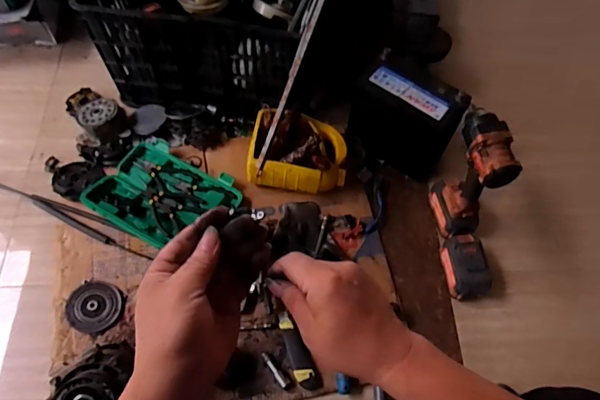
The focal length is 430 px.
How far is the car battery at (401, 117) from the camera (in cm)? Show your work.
Edge pixels: (355, 88), (450, 141)
Actual span ≈ 25.6 cm
Span in the image = √((450 − 355)² + (141 − 88)²) = 109 px
Distance = focal length × actual span ÷ span in the image = 430 × 25.6 ÷ 109 = 101.0 cm
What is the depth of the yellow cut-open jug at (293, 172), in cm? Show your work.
Edge pixels: (247, 151), (347, 151)
Actual span ≈ 23.1 cm
Span in the image = 347 − 247 = 100 px
Distance = focal length × actual span ÷ span in the image = 430 × 23.1 ÷ 100 = 99.3 cm
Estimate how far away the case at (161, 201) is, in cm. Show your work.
Edge pixels: (80, 198), (243, 205)
Actual span ≈ 37.1 cm
Span in the image = √((243 − 80)² + (205 − 198)²) = 163 px
Distance = focal length × actual span ÷ span in the image = 430 × 37.1 ÷ 163 = 97.9 cm
